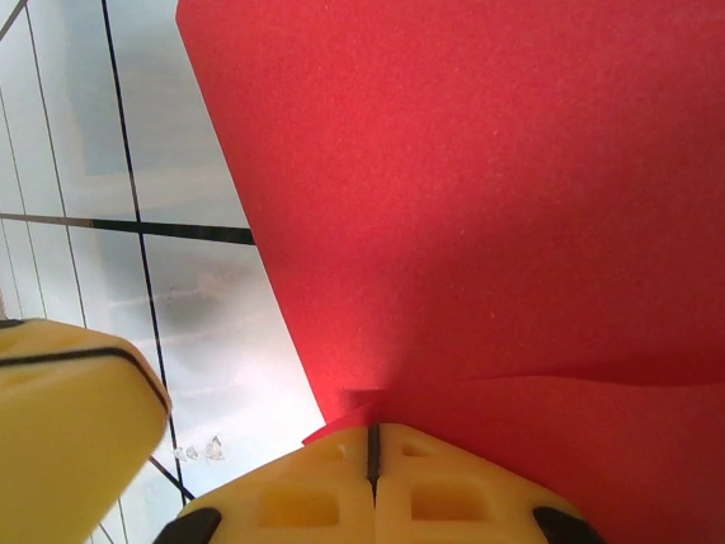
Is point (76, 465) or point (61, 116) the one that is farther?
point (61, 116)

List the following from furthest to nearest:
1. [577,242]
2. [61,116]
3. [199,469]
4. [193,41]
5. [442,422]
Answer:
[61,116], [199,469], [193,41], [442,422], [577,242]

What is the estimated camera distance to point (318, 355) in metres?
0.106

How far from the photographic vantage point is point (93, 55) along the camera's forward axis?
0.568 ft

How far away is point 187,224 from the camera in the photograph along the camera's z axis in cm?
14.3

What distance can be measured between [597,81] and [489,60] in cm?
1.5

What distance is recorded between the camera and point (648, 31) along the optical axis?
0.169ft

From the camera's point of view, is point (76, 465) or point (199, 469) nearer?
point (76, 465)

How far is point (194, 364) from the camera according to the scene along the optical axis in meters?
0.158

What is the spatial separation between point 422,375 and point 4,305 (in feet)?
1.716

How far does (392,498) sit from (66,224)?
238 millimetres

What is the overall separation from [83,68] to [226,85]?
10.8 cm

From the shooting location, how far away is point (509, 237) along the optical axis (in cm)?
6.7

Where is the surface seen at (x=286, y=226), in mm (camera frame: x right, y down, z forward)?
(-16, -9, 105)

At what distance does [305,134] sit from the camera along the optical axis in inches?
3.70

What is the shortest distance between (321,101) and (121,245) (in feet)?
0.435

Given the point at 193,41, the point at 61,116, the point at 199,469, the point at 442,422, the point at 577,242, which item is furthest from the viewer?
the point at 61,116

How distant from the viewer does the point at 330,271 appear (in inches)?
3.81

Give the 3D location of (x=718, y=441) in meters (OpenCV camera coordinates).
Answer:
(0.037, 0.018, 0.052)

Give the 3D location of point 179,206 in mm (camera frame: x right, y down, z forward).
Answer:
(-53, -19, 145)

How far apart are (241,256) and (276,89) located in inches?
1.69

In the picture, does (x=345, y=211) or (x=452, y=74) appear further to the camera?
(x=345, y=211)

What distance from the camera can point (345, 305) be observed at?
0.096 m
